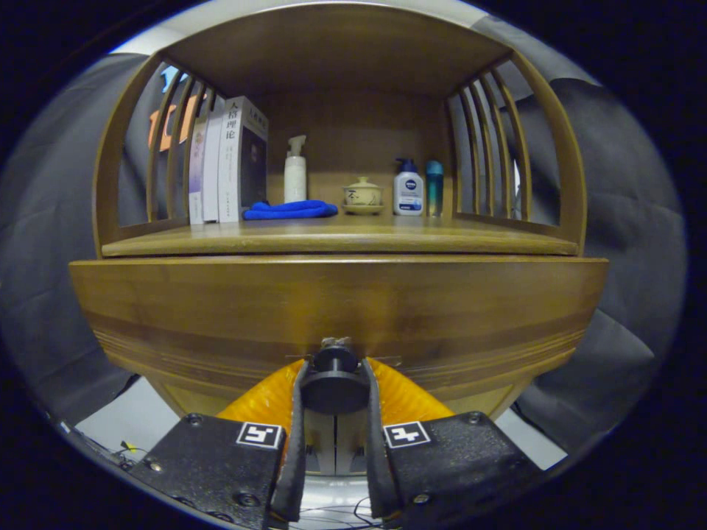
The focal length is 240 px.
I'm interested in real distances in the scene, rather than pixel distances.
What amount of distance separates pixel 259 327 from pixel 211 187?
31.6 cm

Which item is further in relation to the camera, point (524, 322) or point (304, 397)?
point (524, 322)

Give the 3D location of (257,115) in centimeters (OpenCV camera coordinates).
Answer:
(-18.2, -34.2, 34.5)

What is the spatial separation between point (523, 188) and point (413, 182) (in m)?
0.23

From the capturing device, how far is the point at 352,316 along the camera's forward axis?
136 mm

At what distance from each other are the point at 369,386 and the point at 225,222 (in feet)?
1.11

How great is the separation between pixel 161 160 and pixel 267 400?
389mm

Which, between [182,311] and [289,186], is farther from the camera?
[289,186]

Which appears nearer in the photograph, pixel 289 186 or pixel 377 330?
pixel 377 330

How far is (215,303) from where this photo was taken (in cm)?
13.0

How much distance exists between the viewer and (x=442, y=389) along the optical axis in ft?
0.50

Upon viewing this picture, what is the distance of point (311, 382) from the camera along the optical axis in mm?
98

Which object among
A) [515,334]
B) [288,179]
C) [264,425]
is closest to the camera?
[264,425]

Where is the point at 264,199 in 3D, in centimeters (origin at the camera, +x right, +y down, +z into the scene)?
(-18.7, -15.9, 45.8)

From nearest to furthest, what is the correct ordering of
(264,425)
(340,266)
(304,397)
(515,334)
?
(264,425) < (304,397) < (340,266) < (515,334)

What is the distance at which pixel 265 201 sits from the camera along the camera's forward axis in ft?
1.52

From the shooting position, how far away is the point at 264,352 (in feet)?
0.45

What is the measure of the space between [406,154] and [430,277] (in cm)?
44.3

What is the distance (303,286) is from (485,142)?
420mm

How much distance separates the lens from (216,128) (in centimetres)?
28.2

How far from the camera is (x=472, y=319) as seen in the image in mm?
141

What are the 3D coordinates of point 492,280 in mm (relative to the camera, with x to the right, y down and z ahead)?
(91, 11, 136)

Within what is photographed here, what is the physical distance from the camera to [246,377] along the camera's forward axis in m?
0.14
